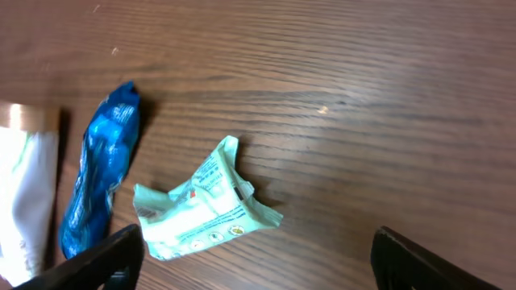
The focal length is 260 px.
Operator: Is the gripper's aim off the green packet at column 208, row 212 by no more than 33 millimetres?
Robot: No.
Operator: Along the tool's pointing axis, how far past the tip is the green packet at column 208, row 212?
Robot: 81 millimetres or so.
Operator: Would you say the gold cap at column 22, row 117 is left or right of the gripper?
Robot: Hmm, left.
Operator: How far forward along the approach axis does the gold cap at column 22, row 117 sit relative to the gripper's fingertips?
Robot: 165 millimetres from the fingertips.
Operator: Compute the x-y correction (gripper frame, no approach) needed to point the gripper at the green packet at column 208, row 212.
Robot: Move the gripper 35 millimetres to the left and 54 millimetres down.
